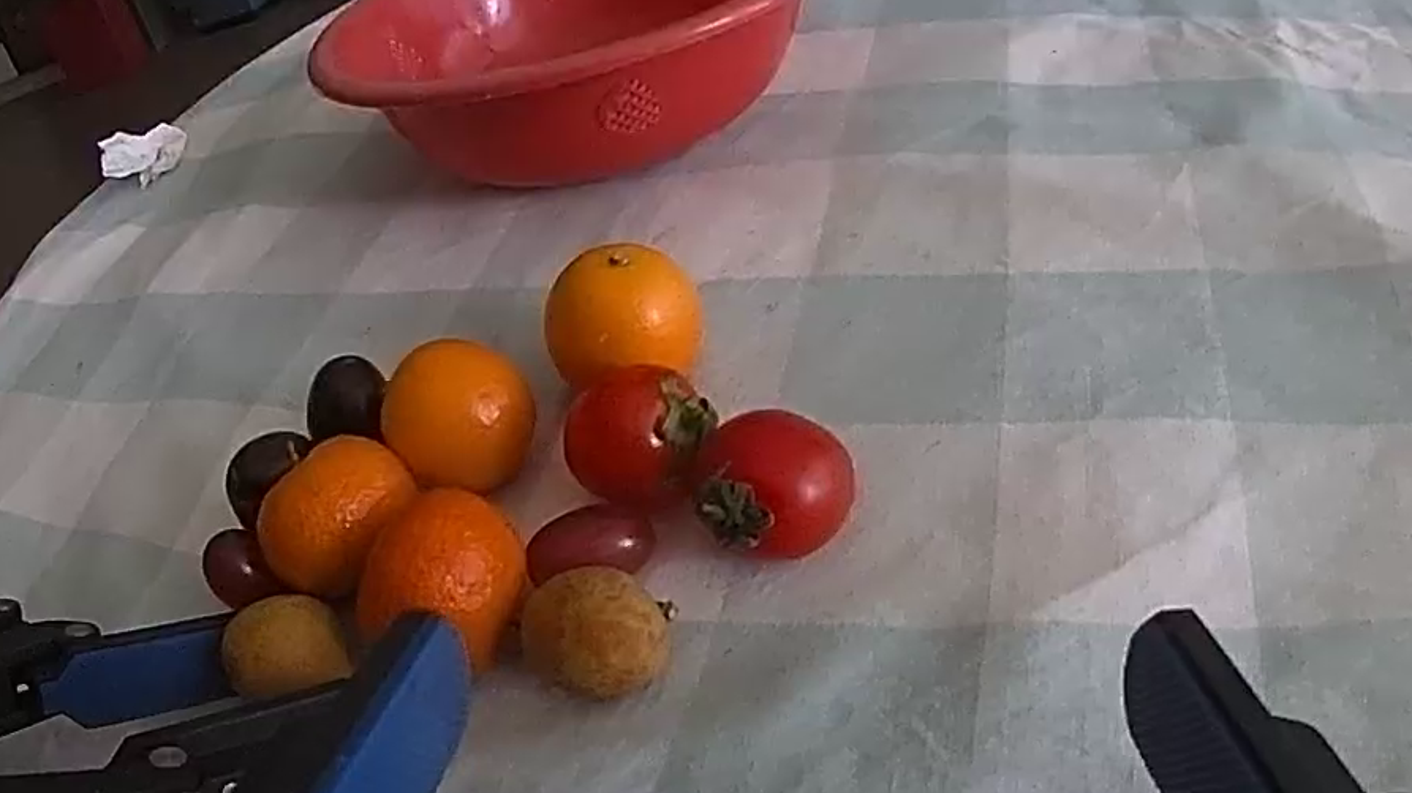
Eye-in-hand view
Q: What's the actual width across the red tomato seen at column 773, row 474?
A: Around 31 mm.
Q: Checking: how far is the red tomato seen at column 773, row 474 from the red basket seen at column 669, row 52?
A: Around 131 mm.
